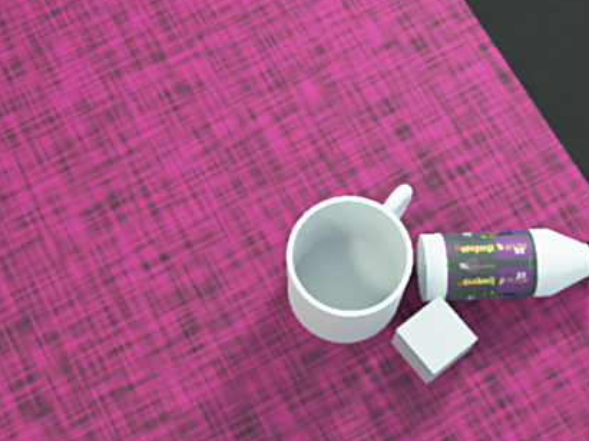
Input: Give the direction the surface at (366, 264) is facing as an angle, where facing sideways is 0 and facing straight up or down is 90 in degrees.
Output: roughly 90°
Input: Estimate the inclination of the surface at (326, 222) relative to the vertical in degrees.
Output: roughly 0°
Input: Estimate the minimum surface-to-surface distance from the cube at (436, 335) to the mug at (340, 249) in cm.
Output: roughly 1.3 centimetres
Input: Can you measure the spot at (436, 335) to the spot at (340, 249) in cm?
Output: roughly 11.3 centimetres
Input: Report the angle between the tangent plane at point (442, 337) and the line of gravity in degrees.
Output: roughly 90°
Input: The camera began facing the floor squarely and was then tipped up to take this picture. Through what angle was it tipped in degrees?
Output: roughly 19°
